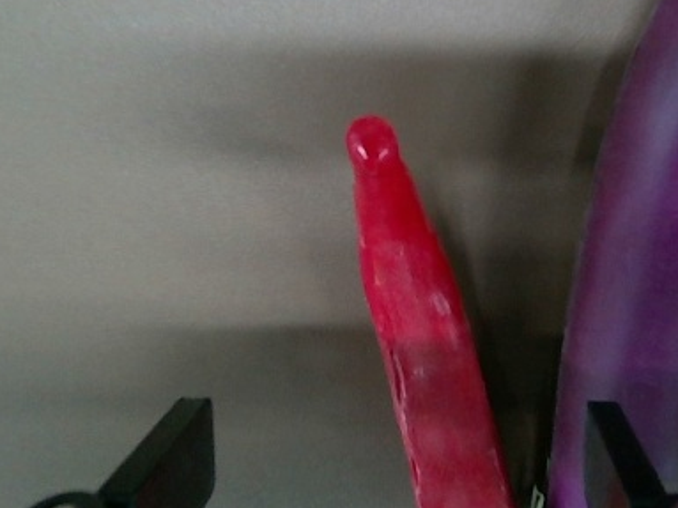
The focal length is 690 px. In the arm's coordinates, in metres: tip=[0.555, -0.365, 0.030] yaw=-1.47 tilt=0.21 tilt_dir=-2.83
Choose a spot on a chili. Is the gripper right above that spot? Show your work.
Chili: at (429, 393)
Where the gripper would land: (400, 378)
Error right in the picture ≈ 0.008 m
Error up in the picture ≈ -0.005 m
Picture right, in the arm's axes = (cos(yaw), sin(yaw)) = (cos(-1.47), sin(-1.47)) = (0.101, -0.995)
Picture up, in the arm's axes = (-sin(yaw), cos(yaw)) = (0.995, 0.101)
Move = error right · picture right + error up · picture up = 0.008 · (0.101, -0.995) + (-0.005) · (0.995, 0.101) = (-0.004, -0.008) m
New position = tip + move = (0.555, -0.365) + (-0.004, -0.008) = (0.551, -0.373) m
Length of the move = √((-0.004)² + (-0.008)²) = 0.009 m
Lined up (within 0.02 m)? 0.009 < 0.02, so yes
